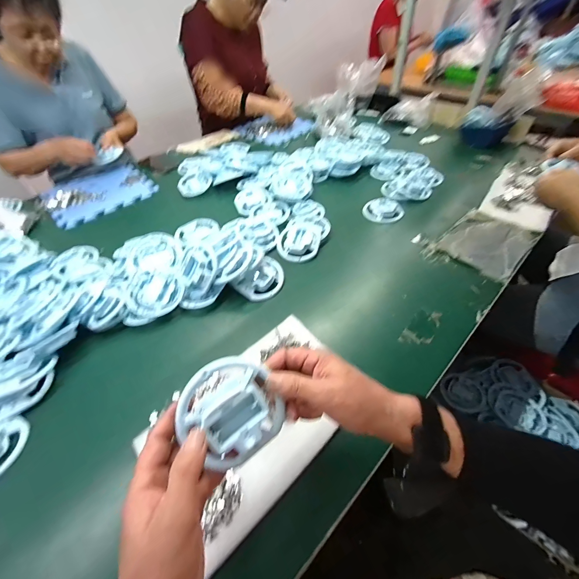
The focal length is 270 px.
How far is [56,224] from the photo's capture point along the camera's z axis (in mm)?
793

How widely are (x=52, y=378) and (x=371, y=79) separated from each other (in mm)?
1683

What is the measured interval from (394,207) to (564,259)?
0.426 metres

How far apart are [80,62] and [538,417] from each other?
178.0 cm

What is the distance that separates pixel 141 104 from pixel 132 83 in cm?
7.8

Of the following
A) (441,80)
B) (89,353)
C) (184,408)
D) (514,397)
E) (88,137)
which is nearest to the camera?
(184,408)

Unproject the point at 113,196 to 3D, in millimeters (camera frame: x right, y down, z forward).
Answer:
(-566, -301, 881)

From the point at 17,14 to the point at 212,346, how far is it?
103.0 centimetres

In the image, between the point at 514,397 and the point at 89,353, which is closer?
the point at 89,353

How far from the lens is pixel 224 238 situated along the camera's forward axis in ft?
1.869

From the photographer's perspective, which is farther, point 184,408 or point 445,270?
point 445,270

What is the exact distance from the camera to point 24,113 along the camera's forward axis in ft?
2.974

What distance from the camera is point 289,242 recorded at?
649mm

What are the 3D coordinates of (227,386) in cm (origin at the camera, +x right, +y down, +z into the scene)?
(-6.0, 9.5, 26.8)

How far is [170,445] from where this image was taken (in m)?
0.254

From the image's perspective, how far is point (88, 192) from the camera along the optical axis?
2.924 ft

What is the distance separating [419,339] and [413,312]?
0.061 m

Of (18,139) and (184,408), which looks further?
(18,139)

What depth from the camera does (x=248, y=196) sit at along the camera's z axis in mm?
793

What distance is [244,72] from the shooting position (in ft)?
3.923

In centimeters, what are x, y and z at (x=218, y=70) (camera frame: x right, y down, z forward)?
(-30.1, -92.8, 116.0)

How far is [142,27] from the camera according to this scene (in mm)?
1151

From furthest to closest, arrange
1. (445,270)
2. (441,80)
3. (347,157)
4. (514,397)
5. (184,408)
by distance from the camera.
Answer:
(441,80) → (347,157) → (514,397) → (445,270) → (184,408)
